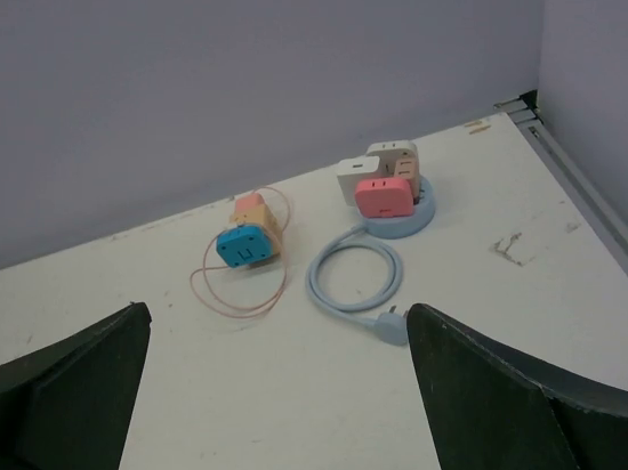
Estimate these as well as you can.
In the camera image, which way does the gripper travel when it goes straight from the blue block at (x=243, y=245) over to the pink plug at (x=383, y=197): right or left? right
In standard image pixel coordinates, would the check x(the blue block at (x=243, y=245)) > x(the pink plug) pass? no
